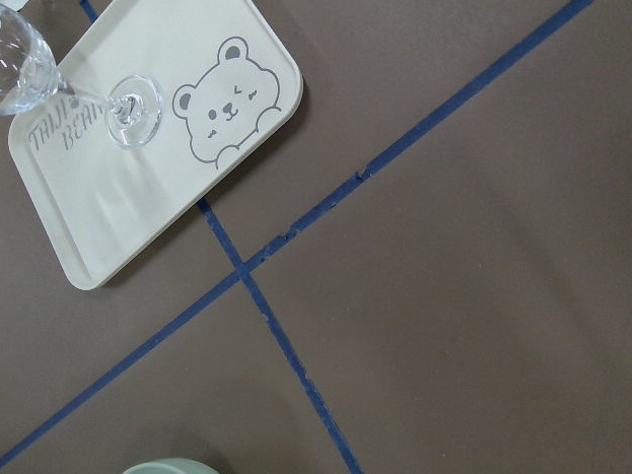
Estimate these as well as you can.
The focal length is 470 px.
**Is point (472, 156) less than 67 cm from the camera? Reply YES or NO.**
YES

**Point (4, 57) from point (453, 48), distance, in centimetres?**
That's roughly 31.8 cm.

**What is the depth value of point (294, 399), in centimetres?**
Looks like 37.8 cm.

